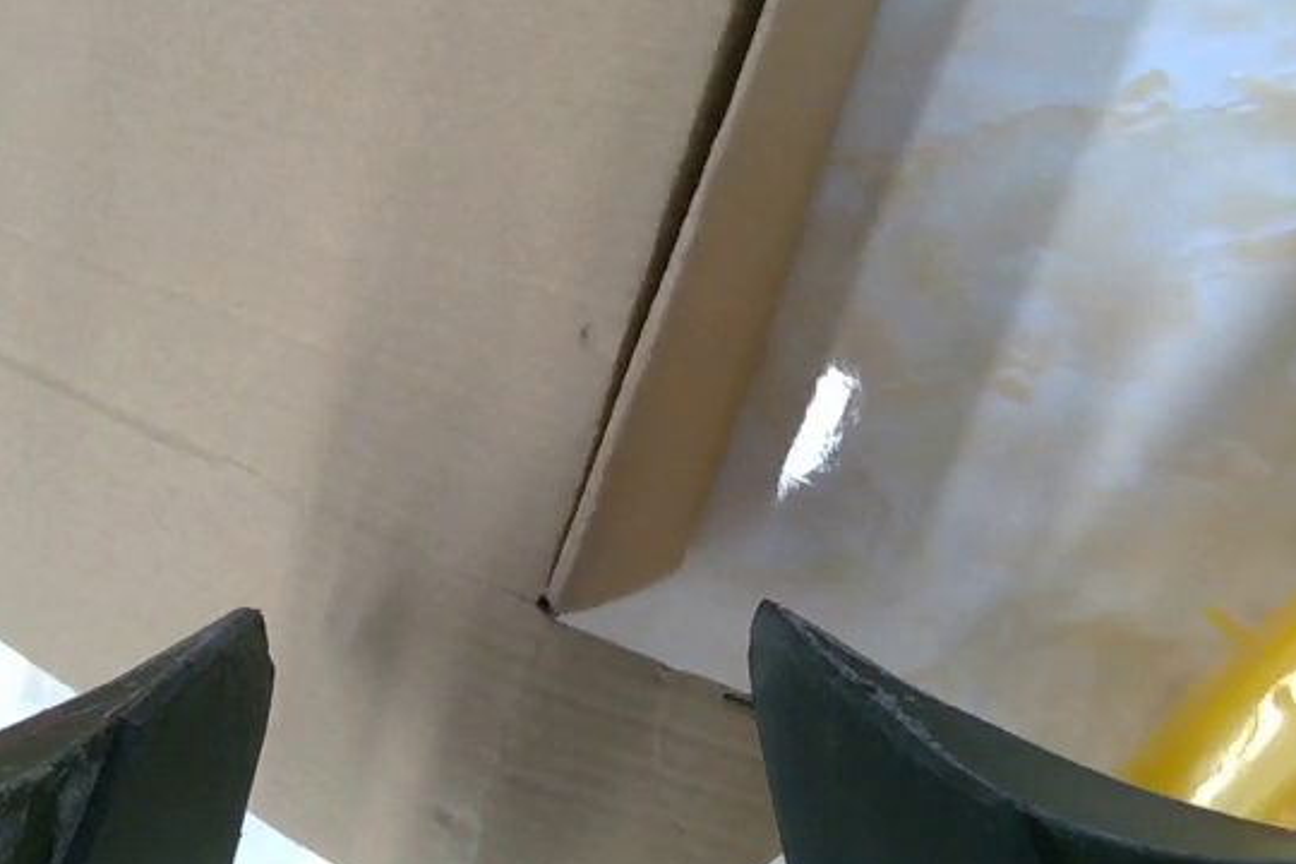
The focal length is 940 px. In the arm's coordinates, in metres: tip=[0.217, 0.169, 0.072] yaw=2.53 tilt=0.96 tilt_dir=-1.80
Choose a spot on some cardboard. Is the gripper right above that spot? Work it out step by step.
Cardboard: at (207, 277)
Going straight down, the gripper lands at: (511, 627)
Error right in the picture ≈ -0.062 m
Error up in the picture ≈ 0.060 m
Picture right, in the arm's axes = (cos(yaw), sin(yaw)) = (cos(2.53), sin(2.53)) = (-0.819, 0.574)
Picture up, in the arm's axes = (-sin(yaw), cos(yaw)) = (-0.574, -0.819)
Move = error right × picture right + error up × picture up = -0.062 × (-0.819, 0.574) + 0.060 × (-0.574, -0.819) = (0.016, -0.085) m
New position = tip + move = (0.217, 0.169) + (0.016, -0.085) = (0.233, 0.084) m
Length of the move = √(0.016² + (-0.085)²) = 0.086 m
Lined up (within 0.02 m)? 0.086 ≥ 0.02, so no
